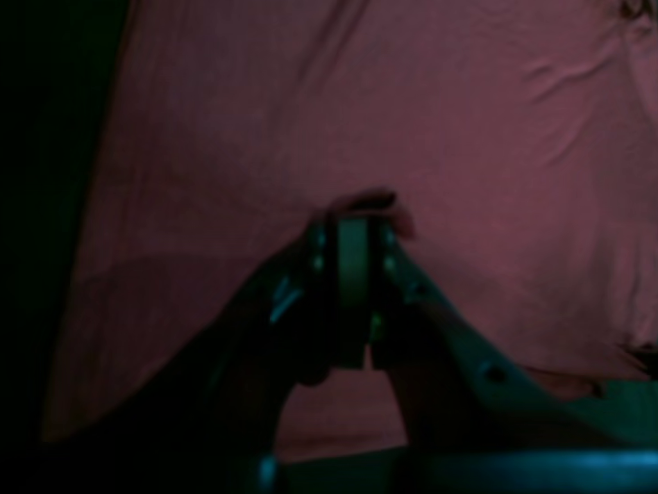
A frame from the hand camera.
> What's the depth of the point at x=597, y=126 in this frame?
~42.3 centimeters
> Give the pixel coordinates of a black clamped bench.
not in the image
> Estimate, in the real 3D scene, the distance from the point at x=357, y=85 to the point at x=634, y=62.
~44.8 centimeters
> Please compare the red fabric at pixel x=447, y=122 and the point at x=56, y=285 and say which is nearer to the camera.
the point at x=56, y=285
